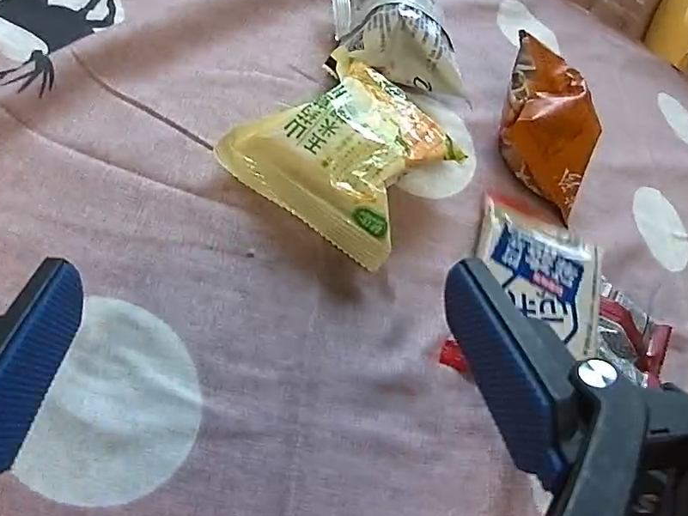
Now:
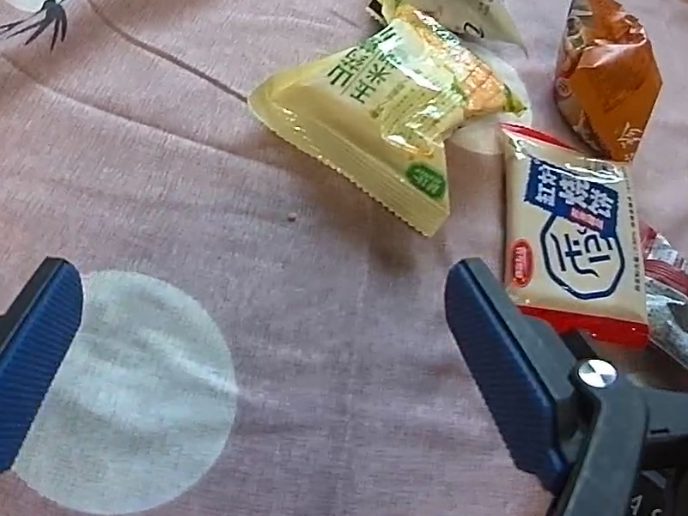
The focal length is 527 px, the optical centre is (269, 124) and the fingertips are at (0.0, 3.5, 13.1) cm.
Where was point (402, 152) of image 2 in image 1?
[349, 197]
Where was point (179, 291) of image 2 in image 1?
[152, 315]
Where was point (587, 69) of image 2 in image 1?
[526, 121]
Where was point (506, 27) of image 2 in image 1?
[452, 82]
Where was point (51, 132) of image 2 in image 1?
[40, 173]
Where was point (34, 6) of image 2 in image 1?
[23, 56]
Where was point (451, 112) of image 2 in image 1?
[393, 162]
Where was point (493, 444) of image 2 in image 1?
[436, 454]
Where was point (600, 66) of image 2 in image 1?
[539, 118]
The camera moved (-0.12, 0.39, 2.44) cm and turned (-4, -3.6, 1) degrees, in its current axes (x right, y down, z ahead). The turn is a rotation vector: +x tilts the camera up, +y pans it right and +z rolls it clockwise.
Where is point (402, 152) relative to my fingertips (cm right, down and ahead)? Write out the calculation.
Match in image 1: (349, 197)
Lens distortion: too large to triangulate
Depth by eye ≈ 17.0 cm
Right of the camera = (x - centre x) · depth / focal length = (402 - 269) · 17.0 / 527 = 4.3 cm
Down from the camera = (y - centre y) · depth / focal length = (152 - 124) · 17.0 / 527 = 0.9 cm
From the fingertips = (right, down, depth) - fingertips = (4.3, 0.9, 17.0) - (0.0, 3.5, 13.1) = (4.3, -2.6, 3.9) cm
Would closing now pinch that exact spot? no
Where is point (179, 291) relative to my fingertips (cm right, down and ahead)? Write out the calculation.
Match in image 1: (152, 315)
Lens distortion: too large to triangulate
Depth by eye ≈ 14.6 cm
Right of the camera ≈ -2.6 cm
Down from the camera ≈ 4.9 cm
From the fingertips = (right, down, depth) - fingertips = (-2.6, 4.9, 14.6) - (0.0, 3.5, 13.1) = (-2.6, 1.4, 1.5) cm
Would closing now pinch that exact spot? maybe
